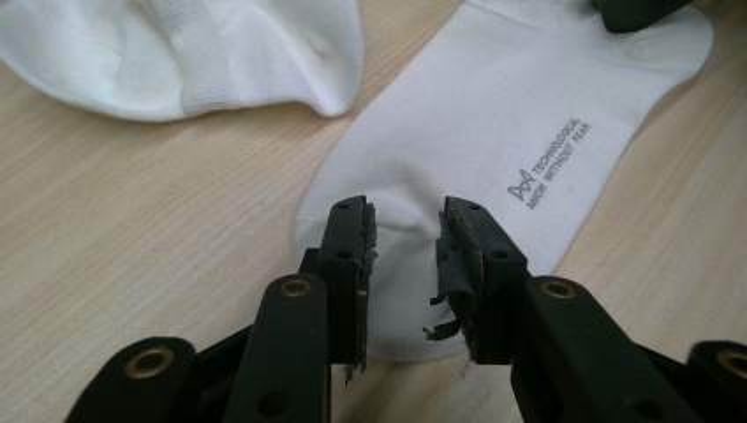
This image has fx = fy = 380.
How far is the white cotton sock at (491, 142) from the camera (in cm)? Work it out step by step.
True span ≈ 8.3 cm
Endpoints: (409, 67), (579, 224)
Apparent span = √((579 - 409)² + (224 - 67)²) = 231 px
Depth = focal length × true span / apparent span = 380 × 8.3 / 231 = 13.7 cm
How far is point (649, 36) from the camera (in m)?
0.16
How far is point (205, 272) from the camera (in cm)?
11.1
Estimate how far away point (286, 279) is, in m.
0.07
